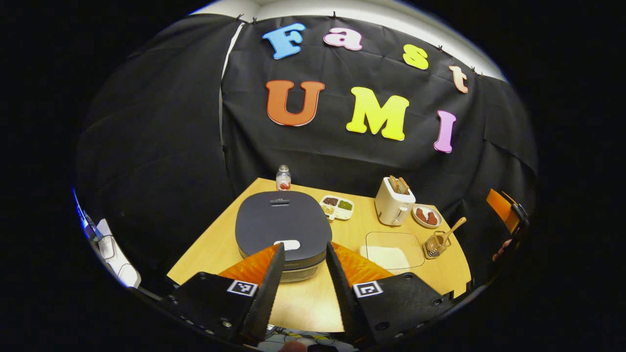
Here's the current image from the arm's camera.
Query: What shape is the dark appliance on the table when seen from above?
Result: It is roughly a square with rounded corners.
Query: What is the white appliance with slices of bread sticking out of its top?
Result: A toaster
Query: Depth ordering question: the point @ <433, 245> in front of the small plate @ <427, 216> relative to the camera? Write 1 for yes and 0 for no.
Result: 1
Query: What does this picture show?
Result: A fisheye view over a gripper's two jaws shows a wooden table with a dark rounded appliance, a toaster and some food, in front of a black curtain with colorful letters.
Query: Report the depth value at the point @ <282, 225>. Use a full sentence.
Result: The distance from the camera to the point @ <282, 225> is 29.8 cm.
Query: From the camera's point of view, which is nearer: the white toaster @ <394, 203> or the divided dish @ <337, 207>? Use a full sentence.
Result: Looking at the white toaster @ <394, 203> and the divided dish @ <337, 207>, the camera sits closer to the white toaster.
